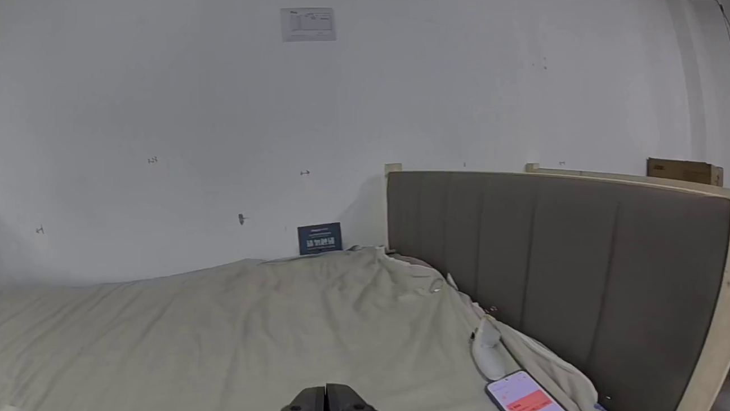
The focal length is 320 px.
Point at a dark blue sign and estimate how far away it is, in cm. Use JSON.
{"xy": [315, 238], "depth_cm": 131.3}
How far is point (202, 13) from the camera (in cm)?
100.8
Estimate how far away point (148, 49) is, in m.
0.999
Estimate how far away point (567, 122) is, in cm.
143.9
